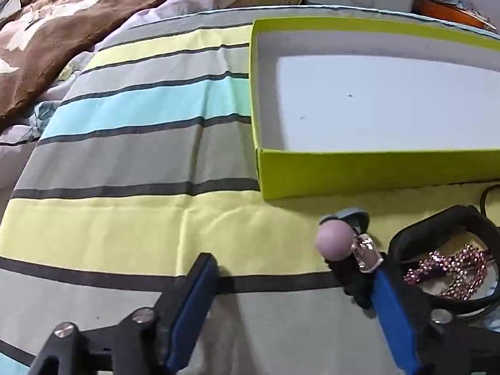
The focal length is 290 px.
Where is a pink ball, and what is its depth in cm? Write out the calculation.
Position in the image: (336, 236)
Opposite edges: (328, 260), (340, 220)
Size in pixels = √((340 - 328)² + (260 - 220)²) = 42 px
True size ≈ 1.5 cm
Distance from the camera = focal length × true size / size in pixels = 290 × 1.5 / 42 = 10.4 cm
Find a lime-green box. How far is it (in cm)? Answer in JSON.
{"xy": [359, 105], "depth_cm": 18.8}
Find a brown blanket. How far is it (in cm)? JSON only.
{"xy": [67, 18], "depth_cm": 43.9}
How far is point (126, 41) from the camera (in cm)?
26.7
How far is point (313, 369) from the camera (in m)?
0.098
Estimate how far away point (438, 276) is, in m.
0.115
